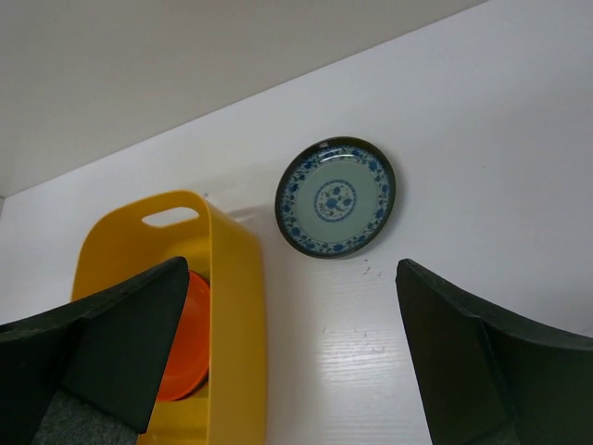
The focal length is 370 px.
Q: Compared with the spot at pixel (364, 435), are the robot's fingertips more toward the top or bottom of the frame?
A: Top
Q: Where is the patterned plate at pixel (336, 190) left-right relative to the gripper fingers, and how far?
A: Right by 4.3cm
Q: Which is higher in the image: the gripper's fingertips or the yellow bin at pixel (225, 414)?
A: The gripper's fingertips
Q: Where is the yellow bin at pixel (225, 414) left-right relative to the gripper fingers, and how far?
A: Left by 6.5cm
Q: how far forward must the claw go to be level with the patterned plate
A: 23.0cm
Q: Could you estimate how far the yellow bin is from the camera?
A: 32.2cm
